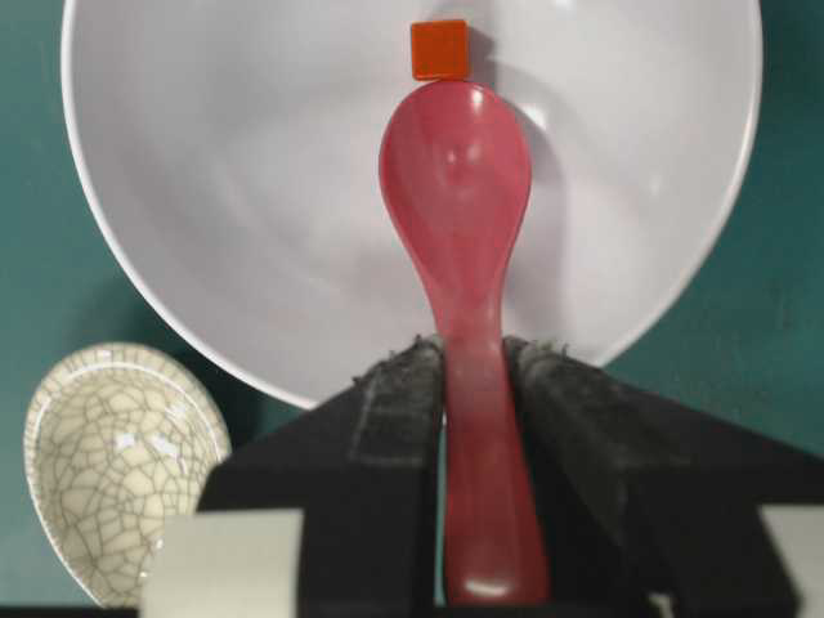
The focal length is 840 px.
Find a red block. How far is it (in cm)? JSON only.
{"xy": [438, 49], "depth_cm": 21.5}
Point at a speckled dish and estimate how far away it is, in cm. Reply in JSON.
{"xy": [110, 451], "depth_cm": 26.5}
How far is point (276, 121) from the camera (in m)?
0.229
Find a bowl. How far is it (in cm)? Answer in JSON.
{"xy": [233, 193], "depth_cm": 22.2}
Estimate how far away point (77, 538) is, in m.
0.258
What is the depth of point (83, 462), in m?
0.261
